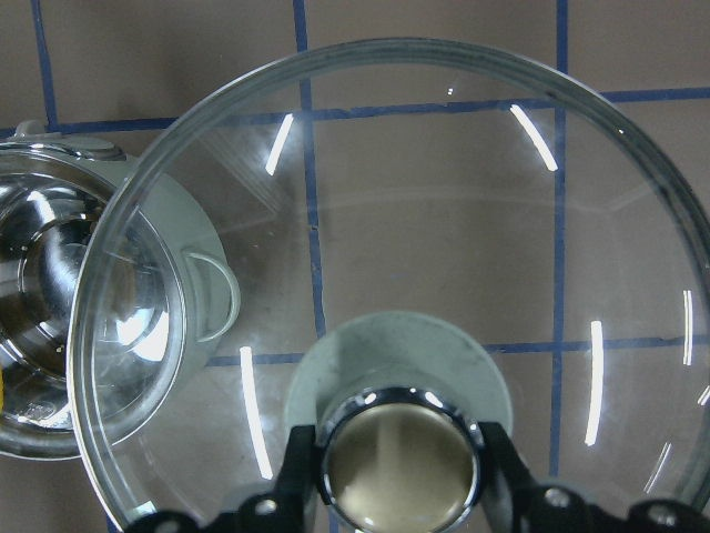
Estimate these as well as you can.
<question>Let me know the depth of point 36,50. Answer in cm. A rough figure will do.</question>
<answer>47</answer>
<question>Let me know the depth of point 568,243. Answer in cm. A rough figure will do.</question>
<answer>50</answer>
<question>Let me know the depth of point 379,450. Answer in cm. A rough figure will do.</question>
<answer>13</answer>
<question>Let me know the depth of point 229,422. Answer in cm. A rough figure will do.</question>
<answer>48</answer>
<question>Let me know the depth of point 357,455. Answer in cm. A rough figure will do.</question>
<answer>13</answer>
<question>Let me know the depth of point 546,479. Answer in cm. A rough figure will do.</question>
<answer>54</answer>
